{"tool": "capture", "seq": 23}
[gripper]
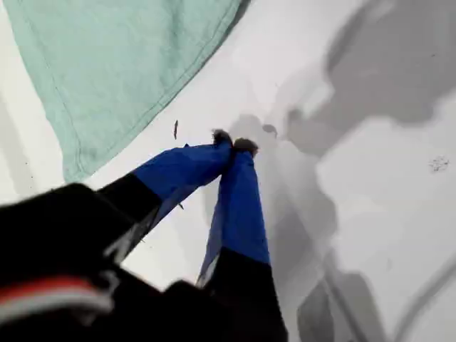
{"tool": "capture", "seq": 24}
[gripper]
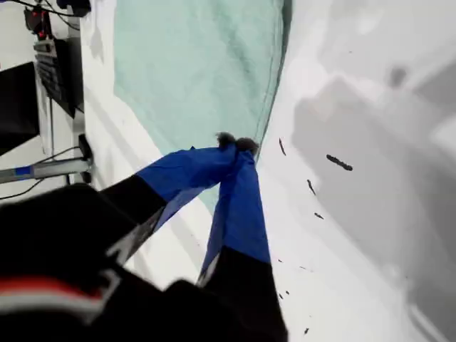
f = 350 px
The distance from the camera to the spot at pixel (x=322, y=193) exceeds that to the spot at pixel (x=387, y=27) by 50 millimeters.
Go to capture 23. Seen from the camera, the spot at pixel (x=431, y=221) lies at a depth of 150 millimeters.
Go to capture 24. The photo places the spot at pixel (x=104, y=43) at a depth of 475 millimeters.
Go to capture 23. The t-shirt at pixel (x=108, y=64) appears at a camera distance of 243 millimeters.
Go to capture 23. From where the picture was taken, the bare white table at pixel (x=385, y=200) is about 160 millimeters away.
